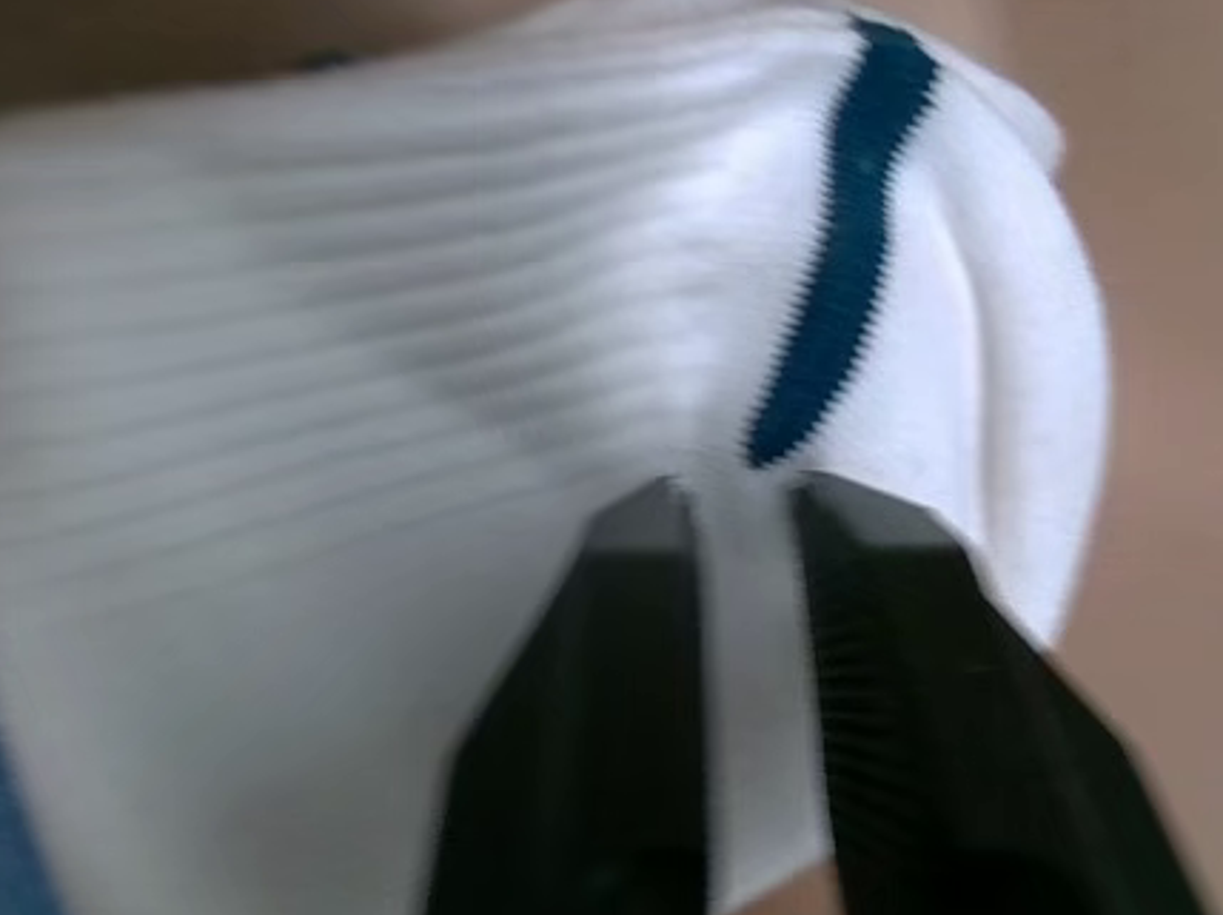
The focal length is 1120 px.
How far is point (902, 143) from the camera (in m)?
0.11
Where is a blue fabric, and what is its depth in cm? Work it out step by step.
Position in the image: (888, 98)
Endpoints: (791, 453), (903, 28)
Size in the image = sqrt((903 - 791)^2 + (453 - 28)^2) = 440 px
Physical size ≈ 4.4 cm
Distance = focal length * physical size / size in the image = 1120 * 4.4 / 440 = 11.2 cm
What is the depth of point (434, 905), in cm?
6.3
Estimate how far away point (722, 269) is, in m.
0.10
